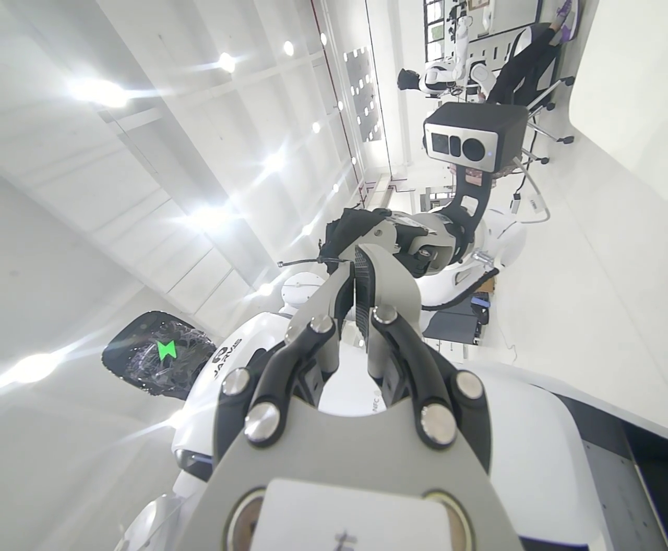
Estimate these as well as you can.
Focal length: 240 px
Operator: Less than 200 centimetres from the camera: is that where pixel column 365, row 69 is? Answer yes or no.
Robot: No.
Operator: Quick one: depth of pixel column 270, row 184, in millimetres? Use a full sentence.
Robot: From the viewpoint of this photo, pixel column 270, row 184 is 3706 millimetres away.
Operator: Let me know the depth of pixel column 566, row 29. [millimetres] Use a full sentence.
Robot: Seen from the camera, pixel column 566, row 29 lies at a depth of 1778 millimetres.
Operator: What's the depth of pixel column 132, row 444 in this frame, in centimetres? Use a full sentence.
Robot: The distance from the camera to pixel column 132, row 444 is 242 centimetres.
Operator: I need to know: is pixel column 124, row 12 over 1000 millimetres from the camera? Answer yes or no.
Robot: Yes.
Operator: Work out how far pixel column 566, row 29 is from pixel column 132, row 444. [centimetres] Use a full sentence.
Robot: Going straight from pixel column 566, row 29 to pixel column 132, row 444 covers 545 centimetres.
